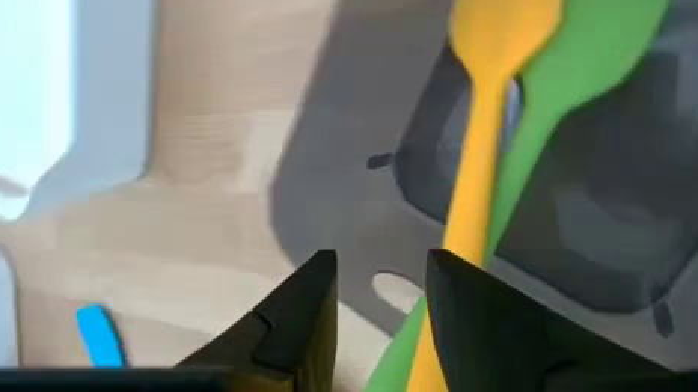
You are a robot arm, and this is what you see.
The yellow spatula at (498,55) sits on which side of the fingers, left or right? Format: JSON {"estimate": "right"}
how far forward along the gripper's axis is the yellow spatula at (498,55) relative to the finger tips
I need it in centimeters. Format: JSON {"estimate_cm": 6.8}
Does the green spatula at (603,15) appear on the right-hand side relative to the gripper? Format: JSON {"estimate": true}
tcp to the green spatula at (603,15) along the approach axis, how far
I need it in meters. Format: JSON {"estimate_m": 0.069}
